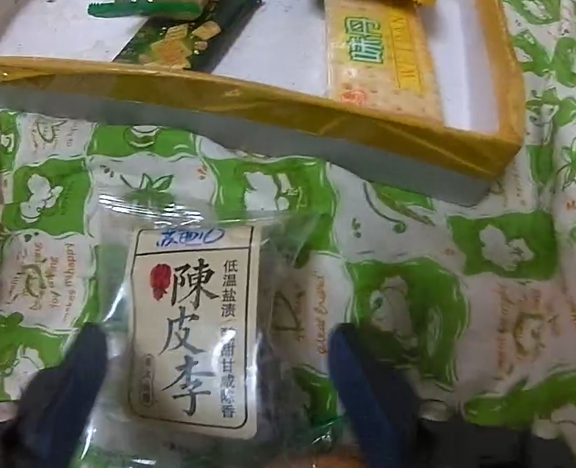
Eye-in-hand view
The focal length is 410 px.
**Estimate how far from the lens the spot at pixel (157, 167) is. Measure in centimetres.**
Estimated at 14.8 cm.

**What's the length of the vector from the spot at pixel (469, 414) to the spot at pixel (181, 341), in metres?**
That's roughly 0.082 m.

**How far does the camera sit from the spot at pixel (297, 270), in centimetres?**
Roughly 14.0 cm.

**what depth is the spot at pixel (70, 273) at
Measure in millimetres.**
It's about 133 mm away.

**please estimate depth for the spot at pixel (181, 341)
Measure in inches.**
Roughly 4.1 in.

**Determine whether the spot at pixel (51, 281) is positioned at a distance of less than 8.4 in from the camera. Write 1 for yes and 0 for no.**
1

